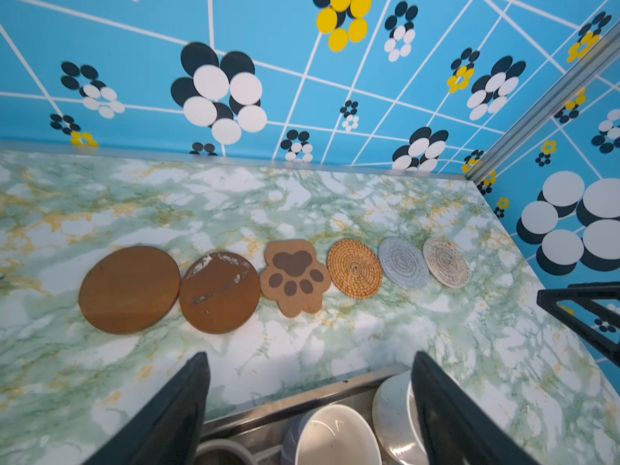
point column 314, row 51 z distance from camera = 420 millimeters.
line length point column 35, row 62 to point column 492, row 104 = 858 millimeters.
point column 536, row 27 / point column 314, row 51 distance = 438 millimeters.
